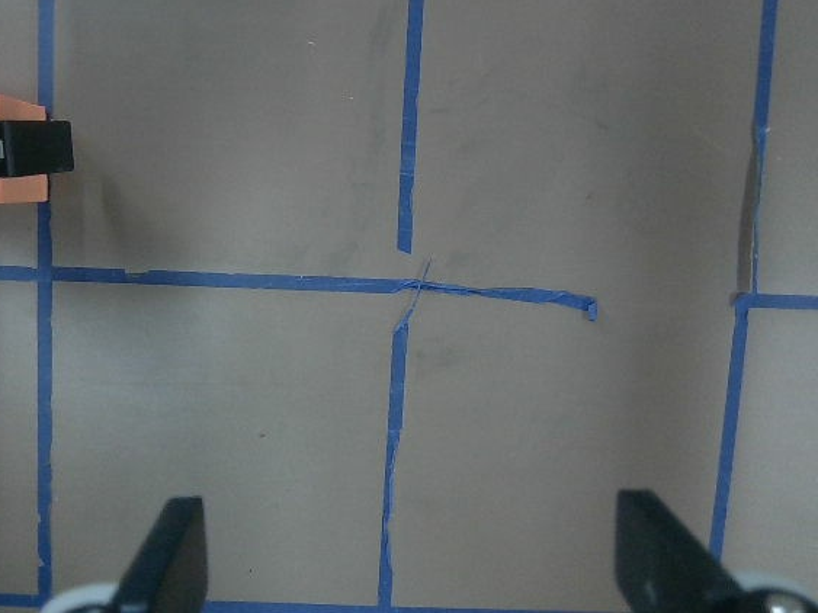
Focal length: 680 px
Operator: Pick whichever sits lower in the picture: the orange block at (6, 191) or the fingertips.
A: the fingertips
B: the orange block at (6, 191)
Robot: A
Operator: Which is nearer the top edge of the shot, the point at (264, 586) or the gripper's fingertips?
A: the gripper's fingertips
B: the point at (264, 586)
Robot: A
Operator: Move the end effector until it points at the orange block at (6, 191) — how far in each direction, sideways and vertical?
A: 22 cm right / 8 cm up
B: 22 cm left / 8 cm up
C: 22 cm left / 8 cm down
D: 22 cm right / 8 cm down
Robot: B
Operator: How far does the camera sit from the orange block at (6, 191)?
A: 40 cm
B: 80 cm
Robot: A
